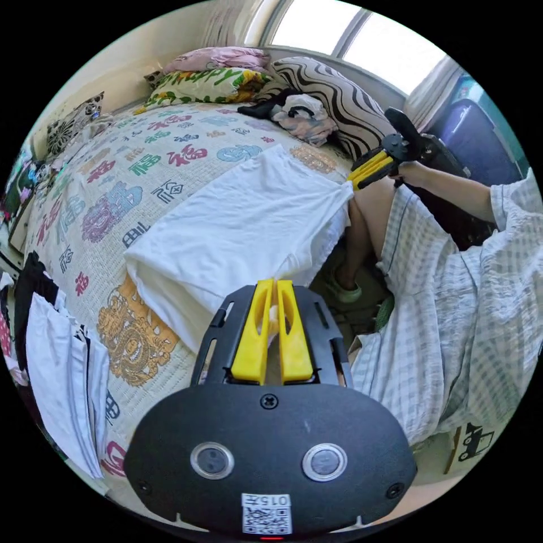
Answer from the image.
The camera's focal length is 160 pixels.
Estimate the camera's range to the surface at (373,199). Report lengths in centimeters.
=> 43.0 cm
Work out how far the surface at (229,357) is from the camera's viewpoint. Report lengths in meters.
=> 0.066 m
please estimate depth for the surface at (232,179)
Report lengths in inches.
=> 12.9 in
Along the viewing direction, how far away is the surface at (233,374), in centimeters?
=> 6.0 cm
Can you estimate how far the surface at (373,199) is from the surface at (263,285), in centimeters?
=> 53.2 cm
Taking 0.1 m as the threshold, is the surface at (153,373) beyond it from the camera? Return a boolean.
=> true
